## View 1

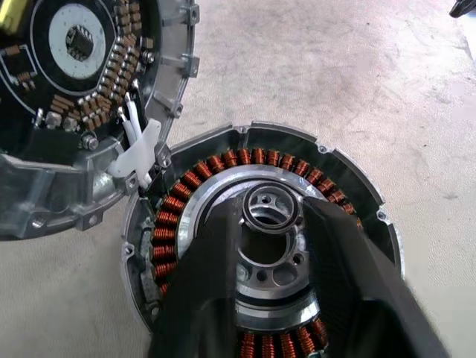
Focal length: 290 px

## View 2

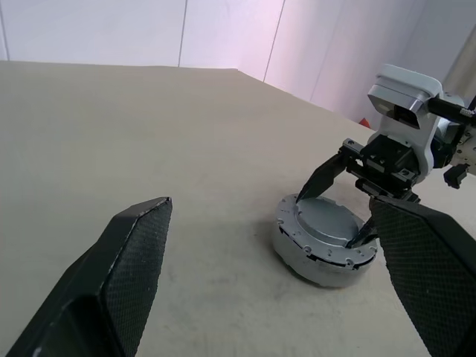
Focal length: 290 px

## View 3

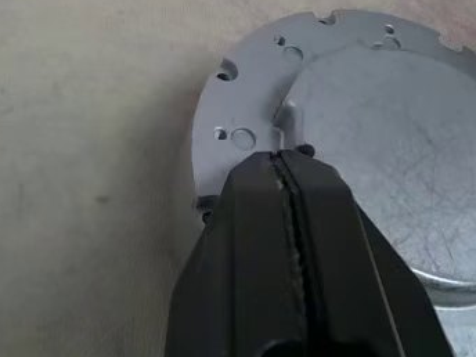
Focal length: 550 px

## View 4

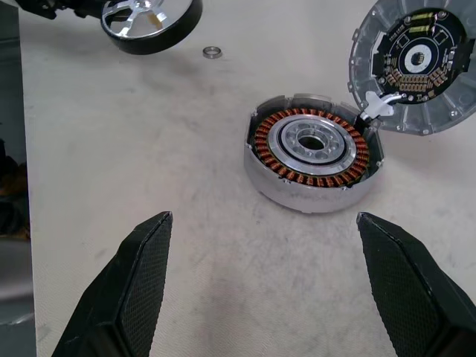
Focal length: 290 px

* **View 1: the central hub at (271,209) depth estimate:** 0.116 m
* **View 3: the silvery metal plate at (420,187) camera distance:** 0.114 m
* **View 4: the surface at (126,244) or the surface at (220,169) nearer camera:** the surface at (126,244)
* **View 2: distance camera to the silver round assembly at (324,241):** 0.246 m
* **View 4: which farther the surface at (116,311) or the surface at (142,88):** the surface at (142,88)
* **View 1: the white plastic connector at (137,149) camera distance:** 0.094 m
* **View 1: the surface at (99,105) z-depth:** 0.084 m
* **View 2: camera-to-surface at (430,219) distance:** 0.074 m
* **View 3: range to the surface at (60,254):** 0.128 m
